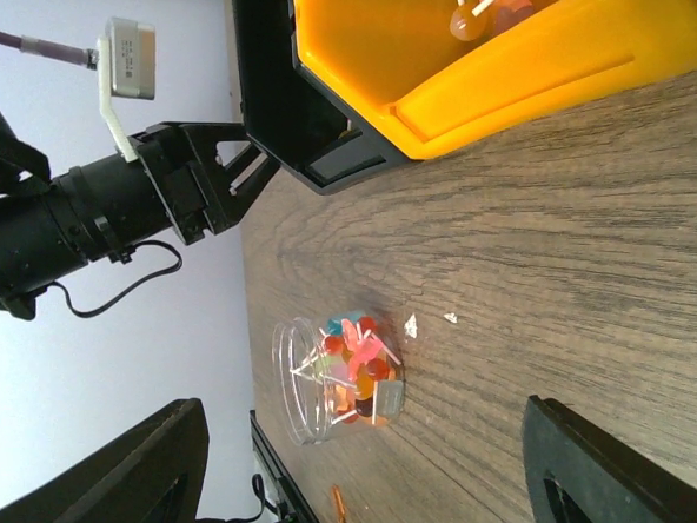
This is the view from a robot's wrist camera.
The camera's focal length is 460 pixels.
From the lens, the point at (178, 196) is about 27.5 centimeters away.
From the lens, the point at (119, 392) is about 71.6 centimeters away.
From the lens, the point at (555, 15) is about 10.2 centimeters away.
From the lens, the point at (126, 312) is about 71.2 centimeters away.
